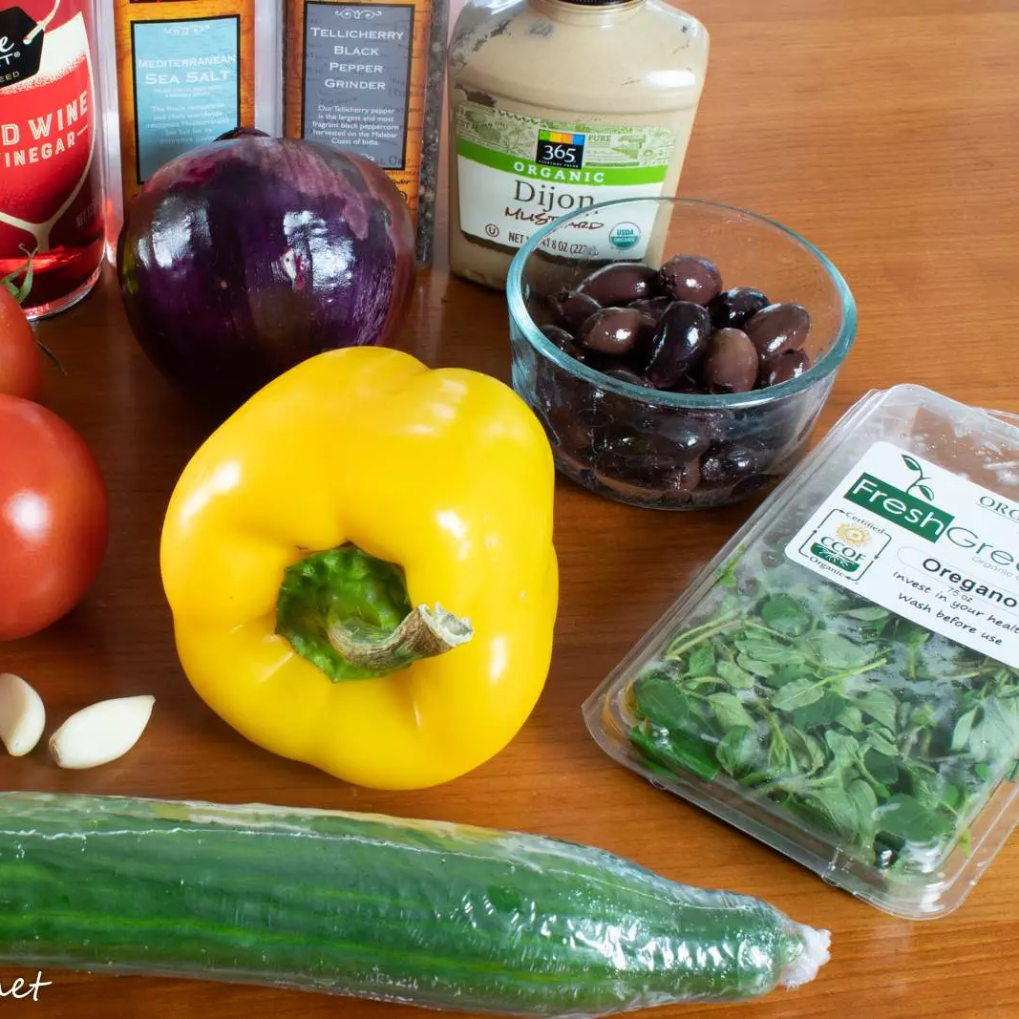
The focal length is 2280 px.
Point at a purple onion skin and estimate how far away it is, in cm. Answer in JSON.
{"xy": [262, 263], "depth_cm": 60.4}
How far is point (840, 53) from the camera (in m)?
0.826
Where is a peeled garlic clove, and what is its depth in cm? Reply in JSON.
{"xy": [101, 732], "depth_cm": 56.3}
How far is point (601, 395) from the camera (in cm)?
60.2
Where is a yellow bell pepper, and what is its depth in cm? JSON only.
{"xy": [369, 567], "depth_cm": 54.2}
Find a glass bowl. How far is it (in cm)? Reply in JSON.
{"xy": [668, 422], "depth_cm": 59.9}
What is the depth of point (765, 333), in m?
0.612
